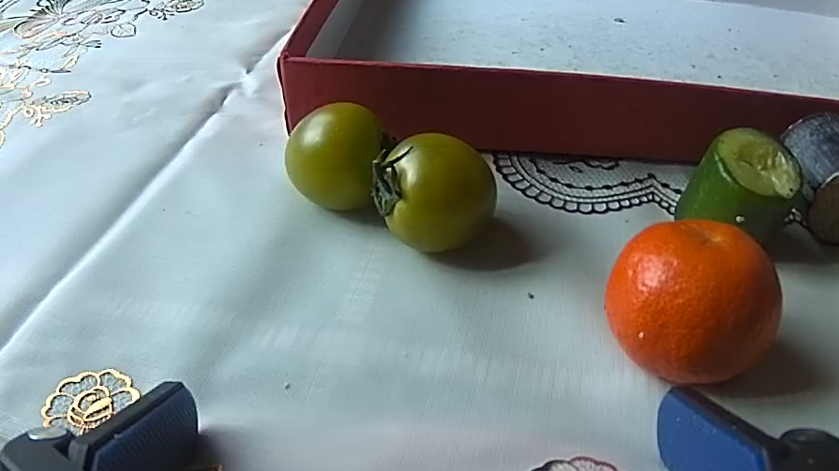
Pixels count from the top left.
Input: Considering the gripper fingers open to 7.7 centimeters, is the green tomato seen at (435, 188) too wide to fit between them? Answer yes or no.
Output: no
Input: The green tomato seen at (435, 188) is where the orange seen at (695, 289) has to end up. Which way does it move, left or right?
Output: left
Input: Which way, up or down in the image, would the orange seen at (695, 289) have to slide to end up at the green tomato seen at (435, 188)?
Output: up
